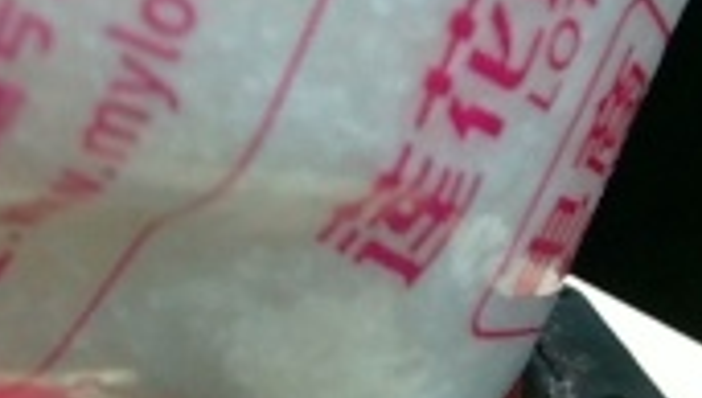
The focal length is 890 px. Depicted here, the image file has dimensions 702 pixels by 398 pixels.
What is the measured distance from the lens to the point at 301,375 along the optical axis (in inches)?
2.66

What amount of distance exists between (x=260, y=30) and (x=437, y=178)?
0.69 inches

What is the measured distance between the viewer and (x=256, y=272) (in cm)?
6.2

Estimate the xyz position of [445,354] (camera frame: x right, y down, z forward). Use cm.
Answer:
(0.8, 1.3, 7.2)

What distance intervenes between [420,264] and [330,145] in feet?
0.043

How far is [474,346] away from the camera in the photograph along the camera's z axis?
7.3 centimetres

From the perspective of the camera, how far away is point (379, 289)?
2.61 inches

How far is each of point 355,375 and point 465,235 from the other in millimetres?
14

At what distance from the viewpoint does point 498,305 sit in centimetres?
7.3

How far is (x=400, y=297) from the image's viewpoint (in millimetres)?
67

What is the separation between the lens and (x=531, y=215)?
0.071m

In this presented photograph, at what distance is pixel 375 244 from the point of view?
0.211 feet

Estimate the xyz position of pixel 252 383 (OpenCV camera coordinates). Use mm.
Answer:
(-7, 14, 67)

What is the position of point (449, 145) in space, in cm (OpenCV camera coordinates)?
(0.7, -0.4, 6.4)

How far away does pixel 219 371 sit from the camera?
6.5 centimetres
